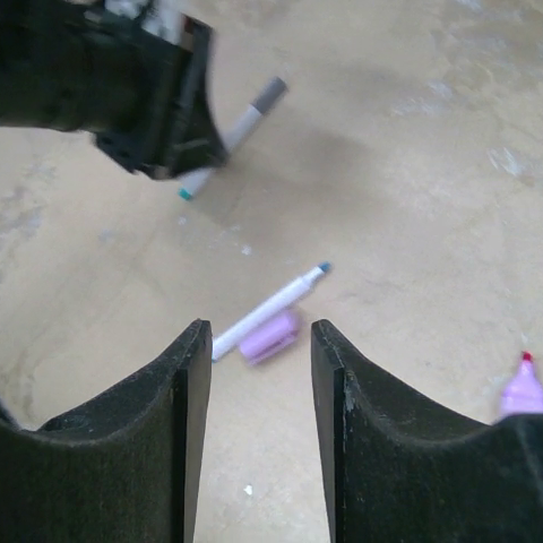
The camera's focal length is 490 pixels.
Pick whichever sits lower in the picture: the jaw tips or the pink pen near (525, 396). the pink pen near (525, 396)
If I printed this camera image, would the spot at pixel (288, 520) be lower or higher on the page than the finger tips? lower
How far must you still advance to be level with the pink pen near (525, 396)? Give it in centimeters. 2.6
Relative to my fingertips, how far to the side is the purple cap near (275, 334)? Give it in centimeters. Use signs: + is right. +0.8
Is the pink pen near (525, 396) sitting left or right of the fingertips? right
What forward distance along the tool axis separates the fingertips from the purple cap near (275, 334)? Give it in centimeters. 8.7
